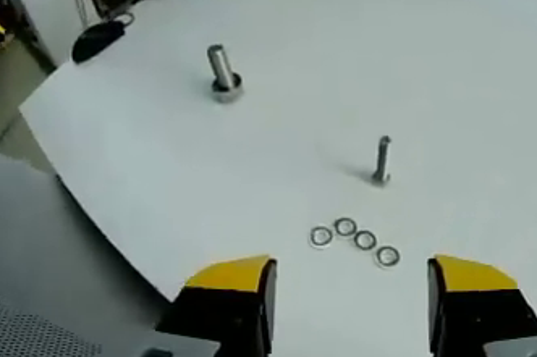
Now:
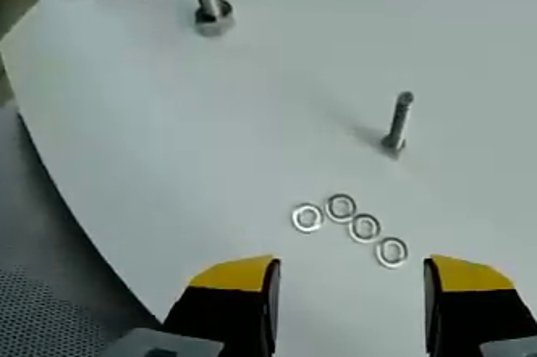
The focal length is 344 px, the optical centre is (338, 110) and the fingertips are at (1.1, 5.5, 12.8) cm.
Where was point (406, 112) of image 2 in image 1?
[387, 151]
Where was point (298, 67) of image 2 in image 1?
[300, 123]
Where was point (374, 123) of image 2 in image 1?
[364, 163]
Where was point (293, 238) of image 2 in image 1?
[310, 253]
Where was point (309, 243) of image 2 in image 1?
[322, 255]
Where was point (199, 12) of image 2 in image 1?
[215, 83]
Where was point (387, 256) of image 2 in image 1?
[383, 260]
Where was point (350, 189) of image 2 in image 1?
[351, 214]
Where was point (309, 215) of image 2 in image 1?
[322, 235]
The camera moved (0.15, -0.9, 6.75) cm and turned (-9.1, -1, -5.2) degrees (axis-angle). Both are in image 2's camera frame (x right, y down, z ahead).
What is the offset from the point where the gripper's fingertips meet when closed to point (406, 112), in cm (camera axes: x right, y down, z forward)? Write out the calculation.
In image 1: (387, 151)
Lens distortion: too large to triangulate
Estimated depth ≈ 18.7 cm
Right of the camera = (x - centre x) · depth / focal length = (406 - 338) · 18.7 / 344 = 3.7 cm
Down from the camera = (y - centre y) · depth / focal length = (112 - 110) · 18.7 / 344 = 0.1 cm
Offset = (right, down, depth) - fingertips = (3.7, 0.1, 18.7) - (1.1, 5.5, 12.8) = (2.6, -5.4, 5.9) cm
Between the fingers? no
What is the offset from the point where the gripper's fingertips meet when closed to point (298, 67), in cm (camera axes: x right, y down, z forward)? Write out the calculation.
In image 1: (300, 123)
Lens distortion: small
With the camera's turn undone = (300, 123) rotated by (9.1, 1, 5.2) degrees = (307, 65)
Shift in x = 307 - 298 = 9 px, too small to triangulate
Estimated depth ≈ 27.2 cm
Right of the camera = (x - centre x) · depth / focal length = (298 - 338) · 27.2 / 344 = -3.2 cm
Down from the camera = (y - centre y) · depth / focal length = (67 - 110) · 27.2 / 344 = -3.4 cm
Offset = (right, down, depth) - fingertips = (-3.2, -3.4, 27.2) - (1.1, 5.5, 12.8) = (-4.3, -8.9, 14.4) cm
Between the fingers? no
